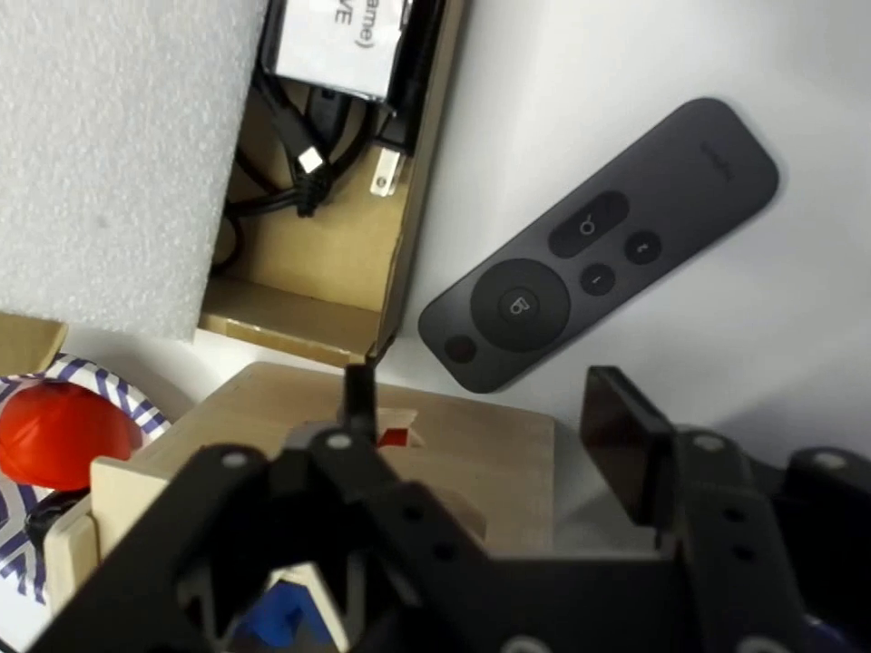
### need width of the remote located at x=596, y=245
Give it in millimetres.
47 mm

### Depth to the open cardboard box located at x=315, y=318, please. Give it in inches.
11.0 in

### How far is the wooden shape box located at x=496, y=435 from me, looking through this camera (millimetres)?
263 mm

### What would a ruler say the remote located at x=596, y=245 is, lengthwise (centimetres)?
14.3 cm

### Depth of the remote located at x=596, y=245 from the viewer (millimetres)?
258 mm

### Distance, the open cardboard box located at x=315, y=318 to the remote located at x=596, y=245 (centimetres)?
11.6 cm

